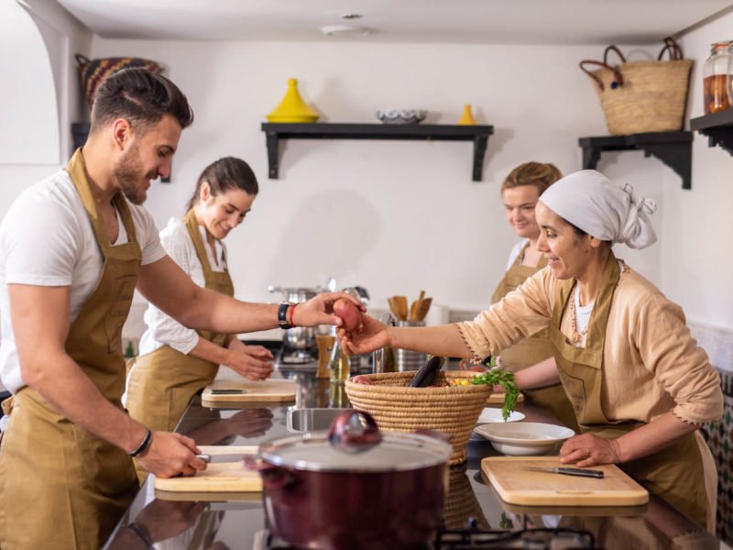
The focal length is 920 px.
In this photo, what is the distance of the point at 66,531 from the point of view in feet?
6.27

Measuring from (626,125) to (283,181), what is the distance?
1.74 meters

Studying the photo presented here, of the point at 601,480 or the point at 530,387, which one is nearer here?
the point at 601,480

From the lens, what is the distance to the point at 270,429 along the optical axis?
2.40m

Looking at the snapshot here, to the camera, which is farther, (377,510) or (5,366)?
(5,366)

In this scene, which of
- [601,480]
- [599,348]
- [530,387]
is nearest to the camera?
[601,480]

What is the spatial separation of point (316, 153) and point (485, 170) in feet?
2.91

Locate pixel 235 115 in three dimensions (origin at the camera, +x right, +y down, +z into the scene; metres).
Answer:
(-0.69, -0.83, 4.82)

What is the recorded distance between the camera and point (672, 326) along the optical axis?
202 cm

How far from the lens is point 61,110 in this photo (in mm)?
4504

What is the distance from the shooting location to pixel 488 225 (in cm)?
484

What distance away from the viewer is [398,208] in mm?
4852

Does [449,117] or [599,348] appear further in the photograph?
[449,117]

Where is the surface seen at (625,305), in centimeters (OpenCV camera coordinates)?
(58, 7, 208)

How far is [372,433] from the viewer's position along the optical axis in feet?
3.99

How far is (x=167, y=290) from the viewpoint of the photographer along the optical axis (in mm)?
2402

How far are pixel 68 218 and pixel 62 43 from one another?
2883 millimetres

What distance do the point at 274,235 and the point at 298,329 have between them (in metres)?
0.92

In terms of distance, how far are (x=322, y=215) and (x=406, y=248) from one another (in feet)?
1.55

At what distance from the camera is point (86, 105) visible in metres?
4.70

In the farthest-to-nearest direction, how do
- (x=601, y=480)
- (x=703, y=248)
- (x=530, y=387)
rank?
1. (x=703, y=248)
2. (x=530, y=387)
3. (x=601, y=480)

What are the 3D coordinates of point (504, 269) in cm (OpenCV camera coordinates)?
(72, -3, 484)

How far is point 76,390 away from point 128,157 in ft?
1.74
